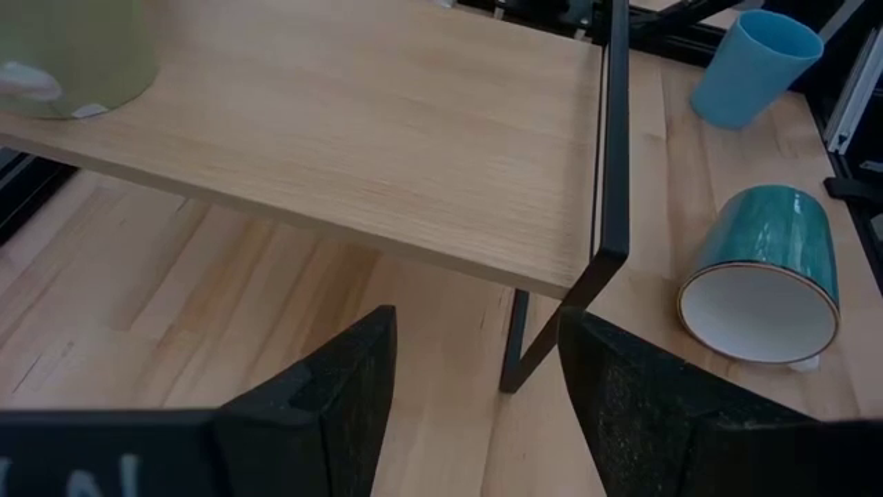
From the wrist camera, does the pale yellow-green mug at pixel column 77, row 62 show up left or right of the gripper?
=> My answer: left.
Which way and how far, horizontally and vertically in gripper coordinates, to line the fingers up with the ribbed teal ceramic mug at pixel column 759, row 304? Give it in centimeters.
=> Move 21.5 centimeters to the right and 8.8 centimeters down.
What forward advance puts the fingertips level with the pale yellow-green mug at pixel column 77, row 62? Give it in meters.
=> 0.109 meters more.
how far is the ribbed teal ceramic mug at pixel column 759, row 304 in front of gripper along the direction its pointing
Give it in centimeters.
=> 19.0 centimeters from the fingertips.
